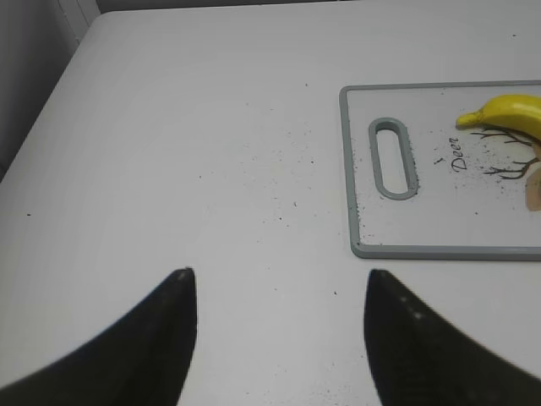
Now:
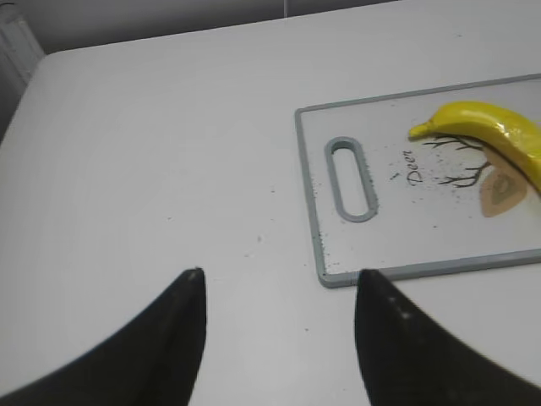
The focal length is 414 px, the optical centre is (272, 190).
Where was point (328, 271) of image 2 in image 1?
[362, 242]
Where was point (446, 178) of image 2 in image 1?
[492, 169]
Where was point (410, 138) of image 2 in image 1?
[457, 126]
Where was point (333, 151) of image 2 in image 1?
[377, 131]
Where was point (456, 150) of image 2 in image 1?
[505, 143]
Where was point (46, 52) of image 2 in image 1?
[101, 11]
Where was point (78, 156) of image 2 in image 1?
[124, 108]
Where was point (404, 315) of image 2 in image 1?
on the gripper
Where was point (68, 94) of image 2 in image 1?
[120, 50]
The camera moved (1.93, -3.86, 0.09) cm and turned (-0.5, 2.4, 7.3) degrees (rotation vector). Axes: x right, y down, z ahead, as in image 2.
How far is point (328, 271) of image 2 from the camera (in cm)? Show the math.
In image 1: (362, 242)
Lens distortion: small
Without the rotation = (362, 242) rotated by (0.5, -2.4, -7.3) degrees = (350, 227)
Disparity in y = 227 - 271 = -44 px
Pixels from centre = 227 - 190 = 37 px
Depth = (focal length * move down - pixels from centre * move ahead) / disparity = (414 * (-3.86) - 37 * 0.09) / (-44) = (-1598.04 - 3.33) / (-44) = -1601.37 / (-44) = 36.4 cm
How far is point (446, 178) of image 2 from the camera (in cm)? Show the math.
In image 1: (492, 169)
Lens distortion: small
Without the rotation = (492, 169) rotated by (0.5, -2.4, -7.3) degrees = (466, 140)
Disparity in y = 140 - 178 = -38 px
Pixels from centre = 140 - 190 = -50 px
Depth = (focal length * move down - pixels from centre * move ahead) / disparity = (414 * (-3.86) - (-50) * 0.09) / (-38) = (-1598.04 - (-4.5)) / (-38) = -1593.54 / (-38) = 41.9 cm
